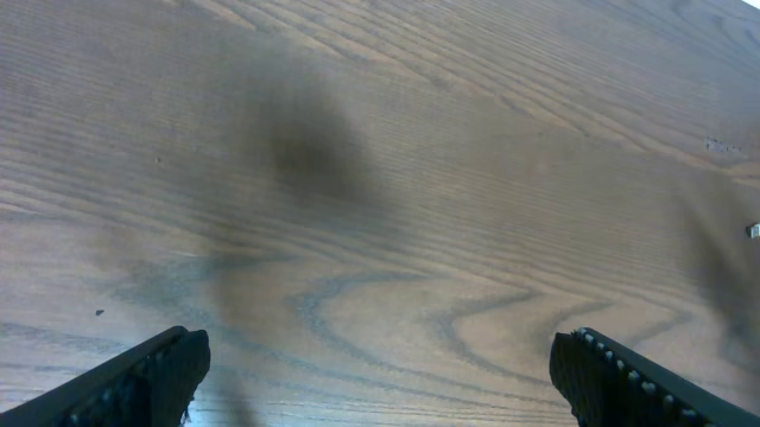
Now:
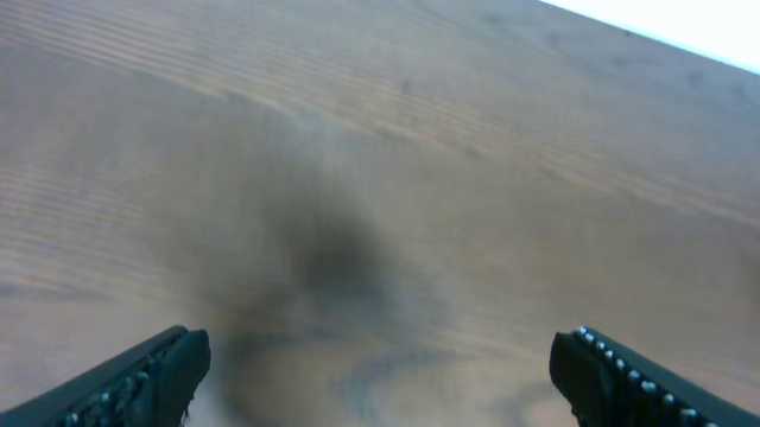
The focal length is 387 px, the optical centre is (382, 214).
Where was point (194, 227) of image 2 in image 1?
[149, 150]
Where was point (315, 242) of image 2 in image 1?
[273, 168]
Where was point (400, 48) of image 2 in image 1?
out of view
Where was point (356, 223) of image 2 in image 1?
[315, 150]
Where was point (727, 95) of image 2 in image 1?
[705, 25]
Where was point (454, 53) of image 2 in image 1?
out of view
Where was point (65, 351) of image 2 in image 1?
[32, 269]
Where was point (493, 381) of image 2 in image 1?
[432, 297]
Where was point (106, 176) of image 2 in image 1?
[47, 91]
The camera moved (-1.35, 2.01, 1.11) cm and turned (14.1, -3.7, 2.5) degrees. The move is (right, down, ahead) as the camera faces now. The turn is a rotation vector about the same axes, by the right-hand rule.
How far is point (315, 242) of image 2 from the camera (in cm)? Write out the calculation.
Same point in image 1: (273, 168)
Lens distortion: small
With the camera's turn undone = (273, 168) rotated by (-14.1, 3.7, -2.5) degrees = (300, 268)
Shift in y = 268 − 242 = 26 px
Pixels from centre = 268 − 214 = 54 px
Depth = (focal length × move down − pixels from centre × move ahead) / shift = (387 × 2.01 − 54 × 1.11) / 26 = (777.87 − 59.94) / 26 = 717.93 / 26 = 27.6 cm
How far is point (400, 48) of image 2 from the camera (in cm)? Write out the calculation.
Same point in image 1: out of view, so can't triangulate
Depth ≈ 42.3 cm
